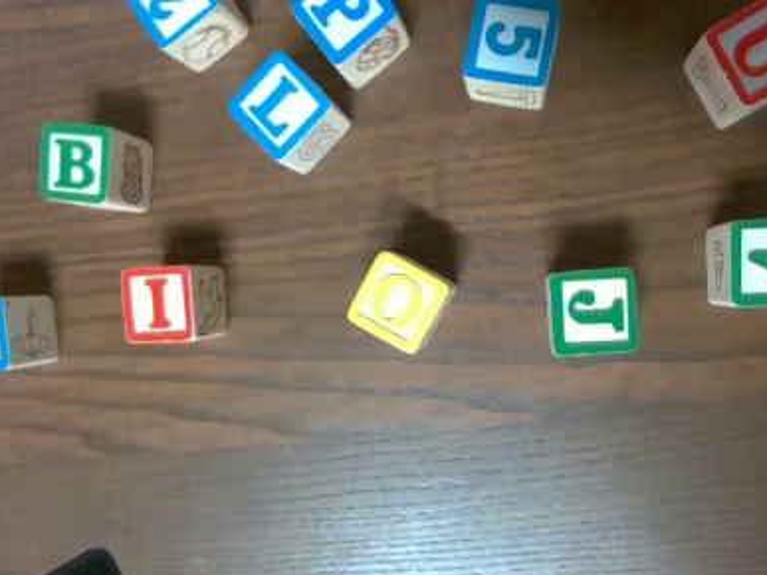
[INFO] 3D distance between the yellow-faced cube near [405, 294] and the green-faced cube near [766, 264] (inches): 5.0
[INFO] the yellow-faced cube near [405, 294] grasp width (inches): 1.3
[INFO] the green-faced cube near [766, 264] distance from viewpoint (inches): 8.7
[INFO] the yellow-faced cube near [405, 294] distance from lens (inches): 9.4
